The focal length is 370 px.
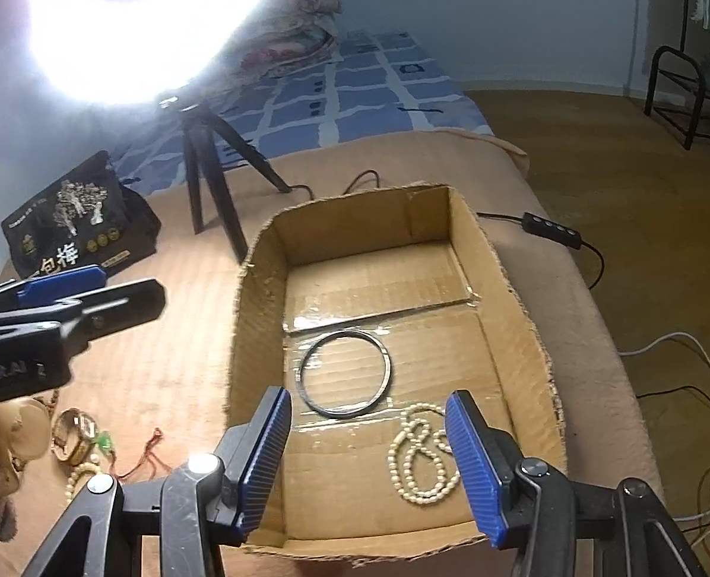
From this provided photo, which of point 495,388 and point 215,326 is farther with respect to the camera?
point 215,326

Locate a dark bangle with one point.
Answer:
[346, 374]

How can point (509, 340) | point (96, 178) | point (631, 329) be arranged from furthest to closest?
point (631, 329), point (96, 178), point (509, 340)

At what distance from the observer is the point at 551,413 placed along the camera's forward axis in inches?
6.40

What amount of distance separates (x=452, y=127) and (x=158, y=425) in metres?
0.551

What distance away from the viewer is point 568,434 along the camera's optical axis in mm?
207

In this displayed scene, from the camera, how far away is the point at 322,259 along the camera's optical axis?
1.123ft

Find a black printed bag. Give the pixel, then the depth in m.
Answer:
(76, 224), 0.377 m

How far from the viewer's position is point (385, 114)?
0.593 meters

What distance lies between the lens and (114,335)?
1.134 feet

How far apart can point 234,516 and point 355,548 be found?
14.6 centimetres

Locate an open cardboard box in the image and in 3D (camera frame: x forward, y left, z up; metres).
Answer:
(515, 301), at (0.208, -0.098, -0.008)

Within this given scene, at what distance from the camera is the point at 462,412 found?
0.101 metres

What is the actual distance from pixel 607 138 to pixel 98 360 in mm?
1580

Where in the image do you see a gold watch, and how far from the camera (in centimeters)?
(75, 435), 26.7 centimeters

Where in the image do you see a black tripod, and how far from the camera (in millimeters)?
(209,171), 336 millimeters

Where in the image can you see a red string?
(144, 456)

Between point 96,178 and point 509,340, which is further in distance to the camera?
point 96,178

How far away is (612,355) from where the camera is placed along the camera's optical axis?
239 millimetres

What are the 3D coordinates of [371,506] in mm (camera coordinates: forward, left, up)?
(196, -9, -134)

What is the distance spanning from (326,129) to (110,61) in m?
0.403

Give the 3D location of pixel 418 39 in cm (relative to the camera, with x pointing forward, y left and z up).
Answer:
(127.5, -26.2, 106.0)

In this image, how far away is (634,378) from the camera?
504 mm
